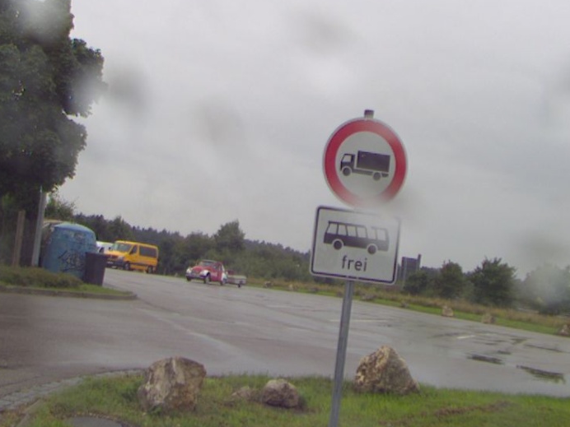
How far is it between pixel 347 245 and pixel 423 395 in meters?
4.32

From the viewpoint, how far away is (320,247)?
17.5 feet

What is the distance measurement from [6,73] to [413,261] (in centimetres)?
1457

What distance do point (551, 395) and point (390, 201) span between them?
6875 millimetres

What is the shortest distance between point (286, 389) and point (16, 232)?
1654 cm

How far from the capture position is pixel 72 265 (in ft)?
74.9

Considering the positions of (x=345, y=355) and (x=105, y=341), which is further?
(x=345, y=355)

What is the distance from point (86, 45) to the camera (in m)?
19.7

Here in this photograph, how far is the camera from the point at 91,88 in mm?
18964

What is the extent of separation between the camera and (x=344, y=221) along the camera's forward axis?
539 centimetres

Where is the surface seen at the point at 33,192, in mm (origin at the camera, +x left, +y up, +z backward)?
(7239, 595, -23021)

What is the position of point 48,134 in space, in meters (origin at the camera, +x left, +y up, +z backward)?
(5.27, 1.69, -17.89)

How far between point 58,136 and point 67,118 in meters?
0.88

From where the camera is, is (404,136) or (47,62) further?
(47,62)

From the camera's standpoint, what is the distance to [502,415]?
27.7 feet

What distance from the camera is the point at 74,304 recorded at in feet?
53.2

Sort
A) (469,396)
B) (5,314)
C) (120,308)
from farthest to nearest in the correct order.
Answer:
1. (120,308)
2. (5,314)
3. (469,396)

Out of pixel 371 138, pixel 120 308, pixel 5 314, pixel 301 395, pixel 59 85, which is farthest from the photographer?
pixel 59 85

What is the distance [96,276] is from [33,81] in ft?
20.3

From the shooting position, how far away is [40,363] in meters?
8.50

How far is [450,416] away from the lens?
8273 mm

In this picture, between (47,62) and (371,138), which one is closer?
(371,138)

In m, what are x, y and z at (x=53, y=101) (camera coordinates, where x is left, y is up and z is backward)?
(5.46, 2.54, -19.01)
